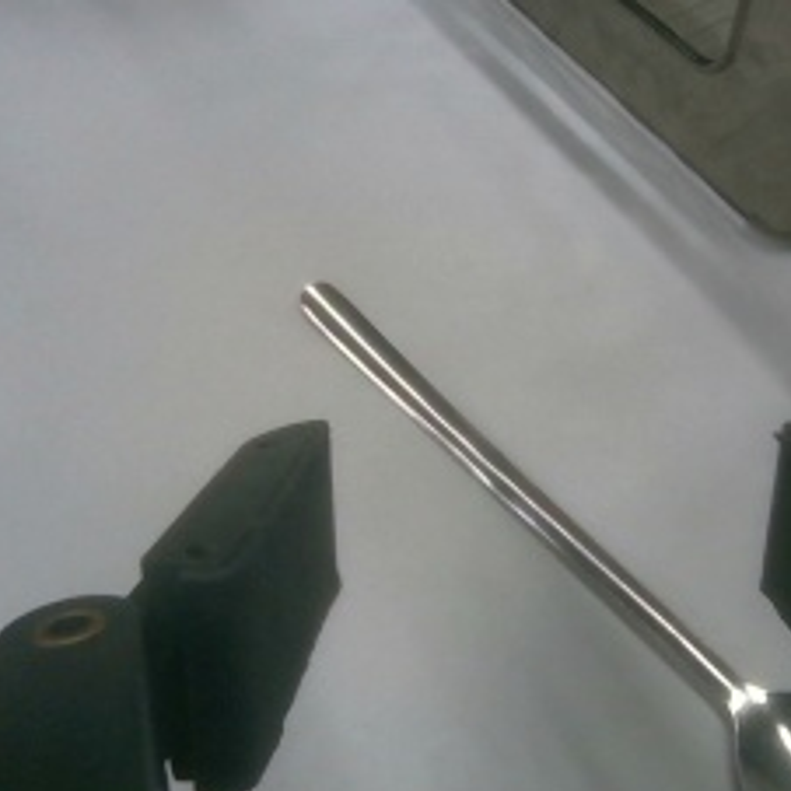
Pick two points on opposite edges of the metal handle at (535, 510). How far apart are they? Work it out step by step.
Physical span ≈ 13.4 cm
Edge pixels: (307, 290), (736, 703)
Span in pixels = √((736 − 307)² + (703 − 290)²) = 595 px
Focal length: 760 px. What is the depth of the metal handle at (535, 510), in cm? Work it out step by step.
Distance from the camera = focal length × physical span ÷ span in pixels = 760 × 13.4 ÷ 595 = 17.1 cm
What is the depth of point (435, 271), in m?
0.19
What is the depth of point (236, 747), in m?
0.07
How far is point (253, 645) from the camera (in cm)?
7.1
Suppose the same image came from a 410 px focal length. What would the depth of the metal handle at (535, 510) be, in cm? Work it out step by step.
Distance from the camera = focal length × physical span ÷ span in pixels = 410 × 13.4 ÷ 595 = 9.2 cm
